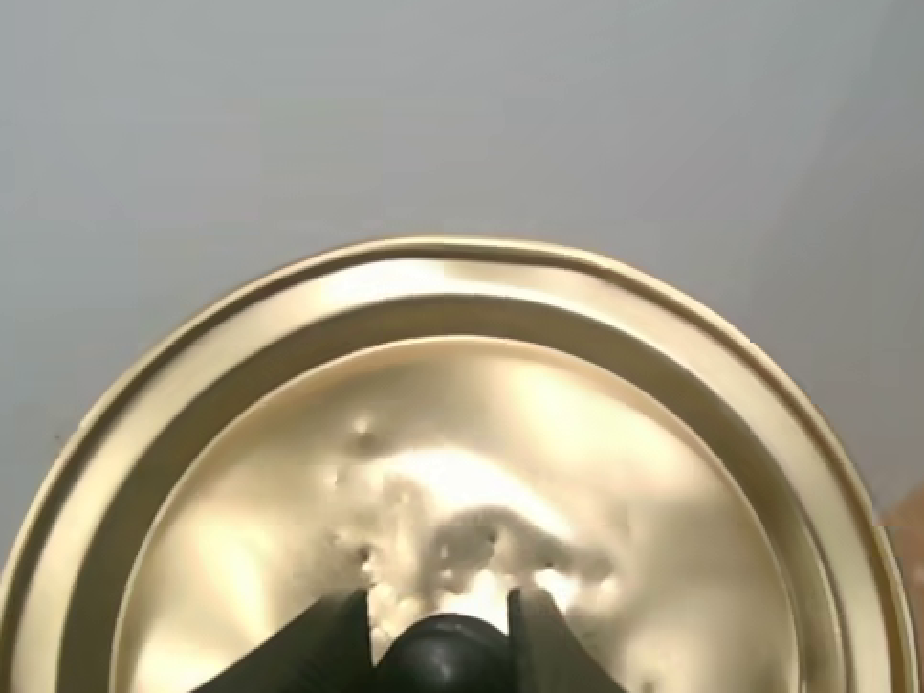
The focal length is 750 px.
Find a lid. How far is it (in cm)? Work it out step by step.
Pixel: (439, 424)
Edge pixels: (44, 483), (899, 585)
Apparent size = √((899 - 44)² + (585 - 483)²) = 861 px
Real size ≈ 15.9 cm
Depth = focal length · real size / apparent size = 750 · 15.9 / 861 = 13.9 cm
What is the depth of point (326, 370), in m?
0.154
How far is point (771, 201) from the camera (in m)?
0.427
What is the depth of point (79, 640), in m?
0.140
